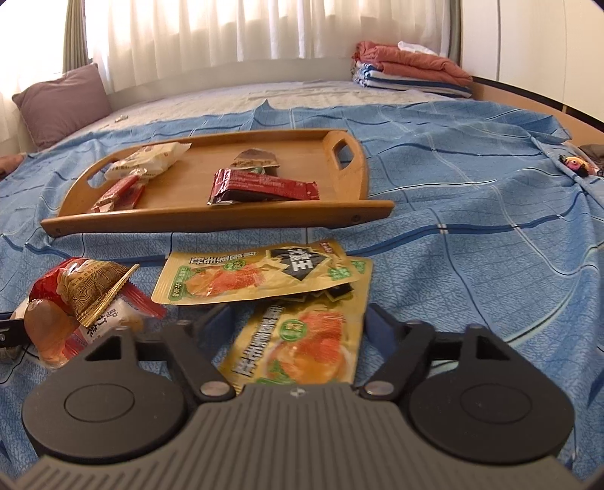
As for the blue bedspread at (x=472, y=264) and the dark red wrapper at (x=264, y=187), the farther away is the dark red wrapper.
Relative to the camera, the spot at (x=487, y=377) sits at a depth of 5.2 cm.
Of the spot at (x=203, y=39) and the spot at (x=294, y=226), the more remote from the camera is the spot at (x=203, y=39).
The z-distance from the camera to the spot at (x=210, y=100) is 100.1 cm.
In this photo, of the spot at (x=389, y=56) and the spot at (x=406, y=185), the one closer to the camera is the spot at (x=406, y=185).
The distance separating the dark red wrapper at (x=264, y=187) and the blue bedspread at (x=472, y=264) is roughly 17.6 cm.
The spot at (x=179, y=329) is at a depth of 8.5 cm.
